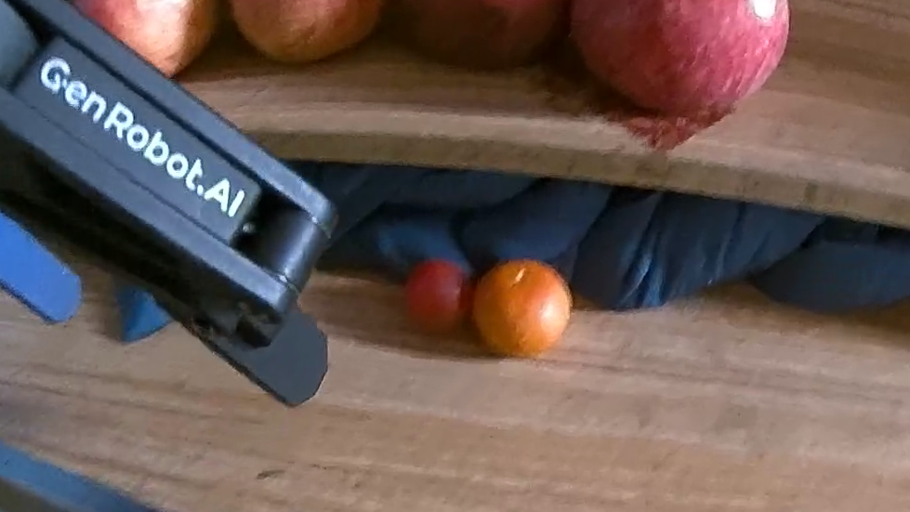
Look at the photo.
Q: For a two-finger grasp, how wide is the small orange at column 521, row 303?
A: 3.2 cm
Q: distance camera the small orange at column 521, row 303
A: 22.0 cm
